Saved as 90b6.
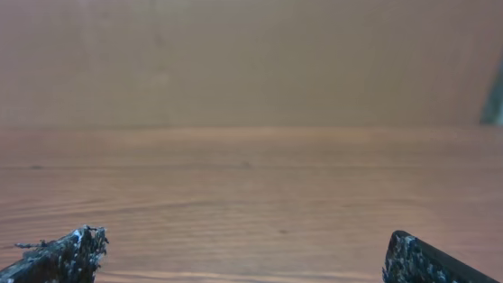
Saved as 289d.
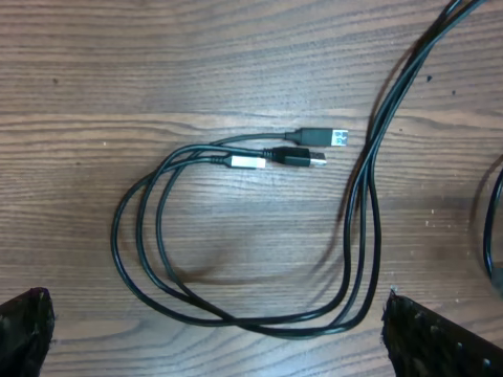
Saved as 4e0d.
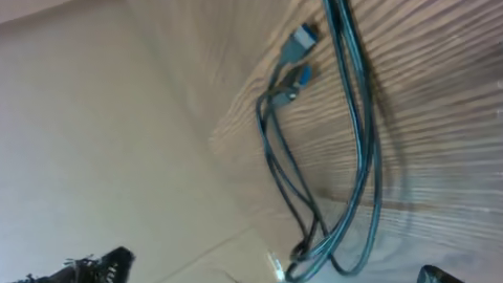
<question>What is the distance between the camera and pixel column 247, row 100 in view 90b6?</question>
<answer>About 0.614 m.</answer>
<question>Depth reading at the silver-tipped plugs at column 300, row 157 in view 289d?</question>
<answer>About 0.260 m.</answer>
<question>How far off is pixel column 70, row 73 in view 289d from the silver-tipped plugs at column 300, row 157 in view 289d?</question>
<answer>About 0.186 m.</answer>
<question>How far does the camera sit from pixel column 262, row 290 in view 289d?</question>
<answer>About 0.277 m.</answer>
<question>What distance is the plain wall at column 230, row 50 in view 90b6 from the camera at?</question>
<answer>About 0.570 m.</answer>
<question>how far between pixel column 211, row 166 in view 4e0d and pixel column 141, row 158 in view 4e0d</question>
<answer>About 0.160 m.</answer>
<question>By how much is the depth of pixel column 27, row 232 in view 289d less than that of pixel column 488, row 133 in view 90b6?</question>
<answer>0.336 m.</answer>
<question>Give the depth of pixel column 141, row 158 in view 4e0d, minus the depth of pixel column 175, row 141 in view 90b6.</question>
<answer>0.208 m.</answer>
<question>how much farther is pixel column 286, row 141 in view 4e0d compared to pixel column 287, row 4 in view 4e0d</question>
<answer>About 0.118 m.</answer>
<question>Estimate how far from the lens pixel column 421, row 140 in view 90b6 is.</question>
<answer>About 0.564 m.</answer>
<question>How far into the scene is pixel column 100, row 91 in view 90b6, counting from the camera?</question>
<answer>About 0.610 m.</answer>
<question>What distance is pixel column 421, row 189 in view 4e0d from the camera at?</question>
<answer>About 0.176 m.</answer>
